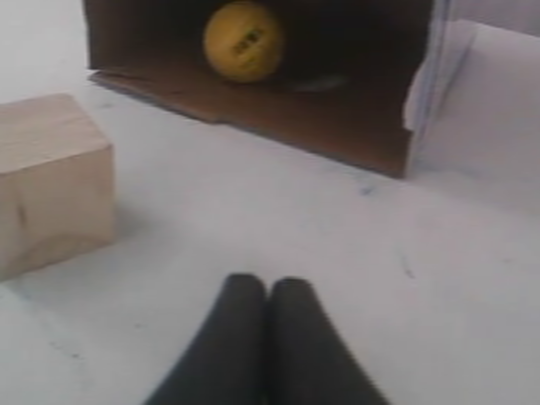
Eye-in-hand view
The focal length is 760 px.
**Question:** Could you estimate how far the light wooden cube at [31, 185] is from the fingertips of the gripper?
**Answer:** Around 25.7 centimetres

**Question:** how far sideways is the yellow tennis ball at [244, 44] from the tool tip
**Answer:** Left: 1.1 centimetres

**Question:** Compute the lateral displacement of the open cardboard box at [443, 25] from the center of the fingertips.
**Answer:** Right: 10.6 centimetres

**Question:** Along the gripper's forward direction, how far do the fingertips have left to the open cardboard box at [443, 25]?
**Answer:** Around 33.5 centimetres

